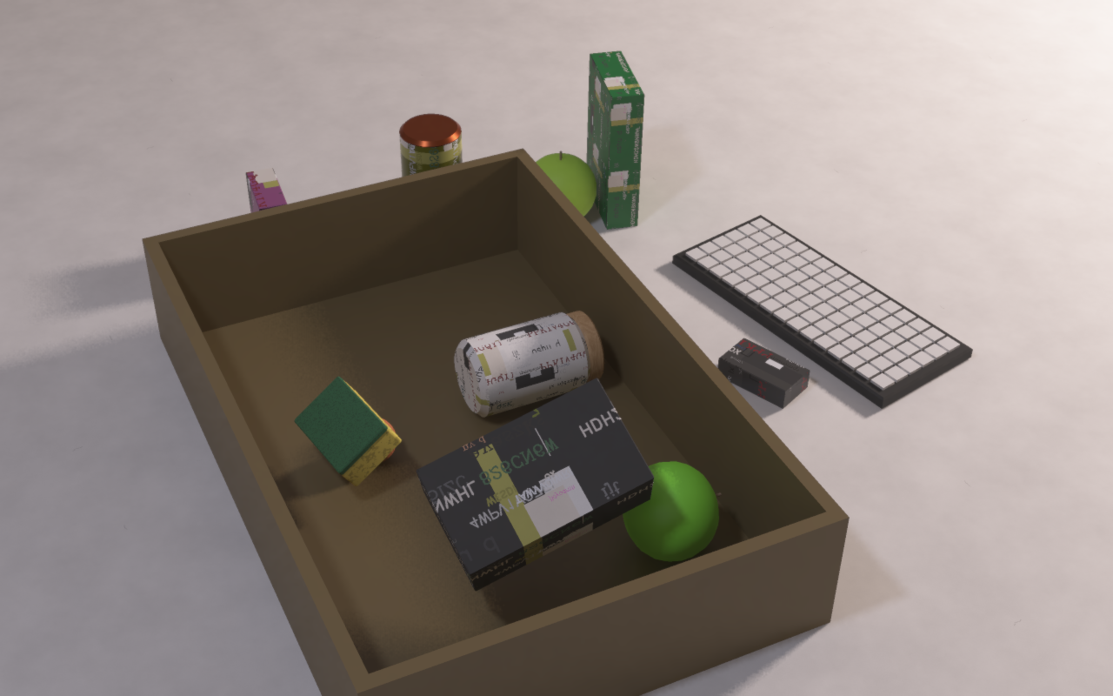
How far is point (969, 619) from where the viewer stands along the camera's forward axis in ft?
4.145

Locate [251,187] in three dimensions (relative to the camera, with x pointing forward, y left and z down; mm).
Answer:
(1600, 317, -167)

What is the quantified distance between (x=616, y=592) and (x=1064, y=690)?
14.79 inches

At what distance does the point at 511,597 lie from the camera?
4.173ft

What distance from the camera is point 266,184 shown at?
160.4 cm

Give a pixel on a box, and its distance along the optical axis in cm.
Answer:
[536,484], 119.7 cm

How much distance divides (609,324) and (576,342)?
0.066 meters

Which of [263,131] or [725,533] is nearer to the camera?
[725,533]

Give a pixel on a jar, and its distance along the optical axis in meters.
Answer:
(528,362), 1.414 meters

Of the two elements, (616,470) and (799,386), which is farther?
(799,386)

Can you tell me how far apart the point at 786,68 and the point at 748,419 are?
854 mm

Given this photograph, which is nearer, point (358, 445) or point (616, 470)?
point (616, 470)

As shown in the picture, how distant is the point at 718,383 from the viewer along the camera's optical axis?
1309 millimetres

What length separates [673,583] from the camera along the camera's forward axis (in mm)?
1133

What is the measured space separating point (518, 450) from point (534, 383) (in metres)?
0.219

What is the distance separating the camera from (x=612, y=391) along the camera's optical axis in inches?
58.31

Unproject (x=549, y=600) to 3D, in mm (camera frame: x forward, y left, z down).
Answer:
(1270, 6, 208)

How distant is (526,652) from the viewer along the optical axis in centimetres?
110.3

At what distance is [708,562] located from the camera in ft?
3.757
